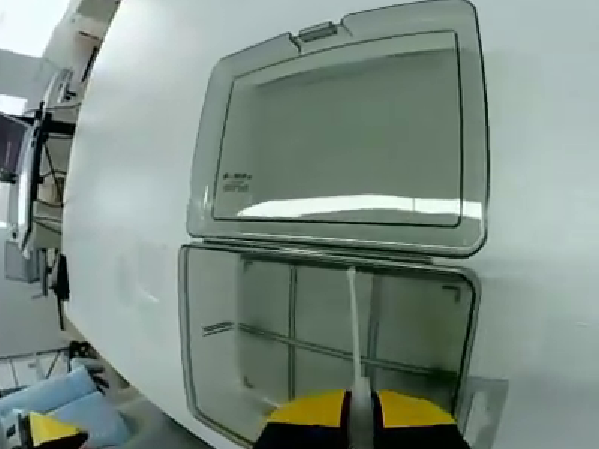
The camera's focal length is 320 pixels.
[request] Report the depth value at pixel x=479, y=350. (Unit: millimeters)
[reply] 126 mm
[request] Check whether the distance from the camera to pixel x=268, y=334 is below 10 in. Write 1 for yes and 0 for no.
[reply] 1
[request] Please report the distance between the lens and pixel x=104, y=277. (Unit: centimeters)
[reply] 38.6 cm
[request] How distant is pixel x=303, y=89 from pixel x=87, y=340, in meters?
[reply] 0.566 m
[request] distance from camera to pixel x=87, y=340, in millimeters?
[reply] 457 mm
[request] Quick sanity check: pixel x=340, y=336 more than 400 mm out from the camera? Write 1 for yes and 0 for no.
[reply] 0
